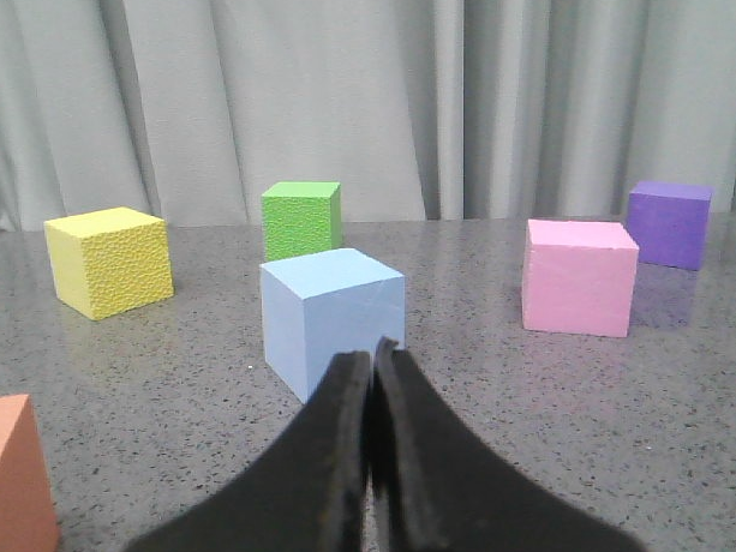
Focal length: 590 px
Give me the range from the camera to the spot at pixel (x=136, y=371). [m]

0.341 m.

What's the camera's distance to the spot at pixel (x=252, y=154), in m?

0.625 m.

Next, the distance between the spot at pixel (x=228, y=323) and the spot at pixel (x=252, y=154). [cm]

27.8 cm.

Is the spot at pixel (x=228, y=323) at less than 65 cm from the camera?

Yes.

